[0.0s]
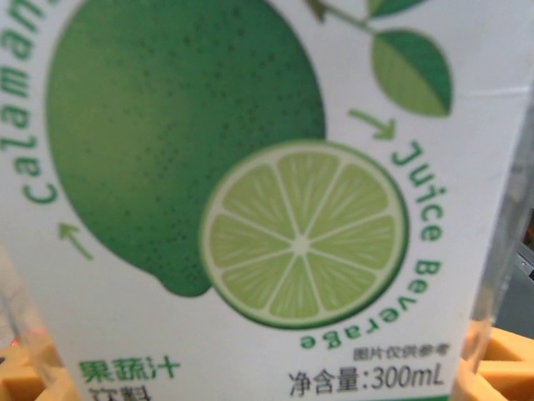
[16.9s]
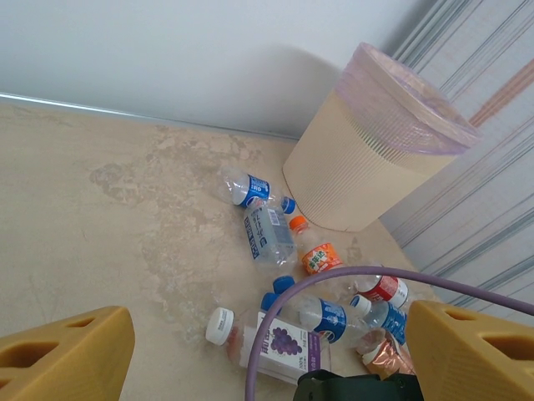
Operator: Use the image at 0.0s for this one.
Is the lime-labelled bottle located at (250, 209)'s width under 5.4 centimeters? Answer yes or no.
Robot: Yes.
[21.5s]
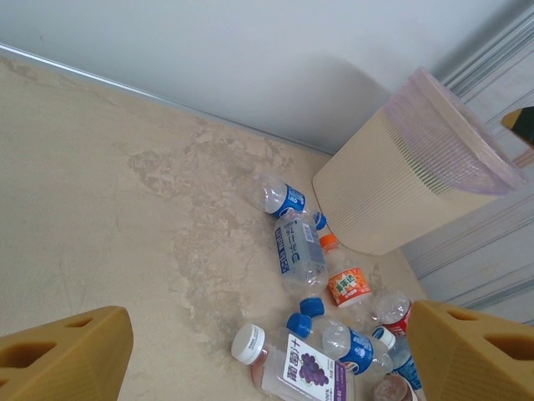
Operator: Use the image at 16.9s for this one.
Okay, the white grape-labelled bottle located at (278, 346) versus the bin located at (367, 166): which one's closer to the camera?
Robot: The white grape-labelled bottle.
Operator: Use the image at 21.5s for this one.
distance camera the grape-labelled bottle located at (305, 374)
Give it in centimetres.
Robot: The camera is 36 centimeters from the grape-labelled bottle located at (305, 374).
